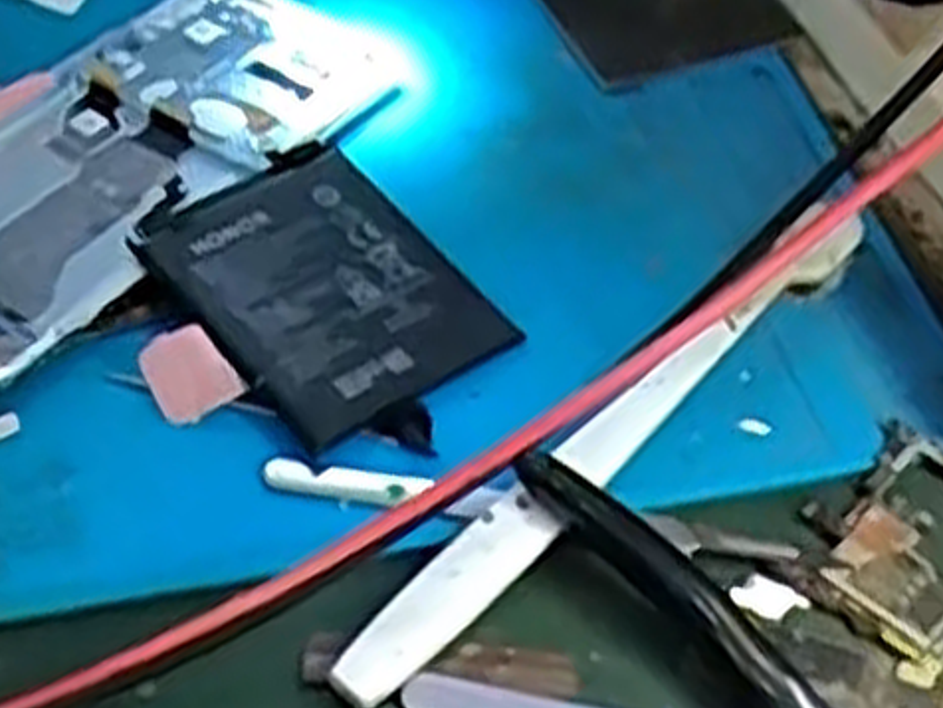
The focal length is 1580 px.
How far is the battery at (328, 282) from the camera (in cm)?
38.1
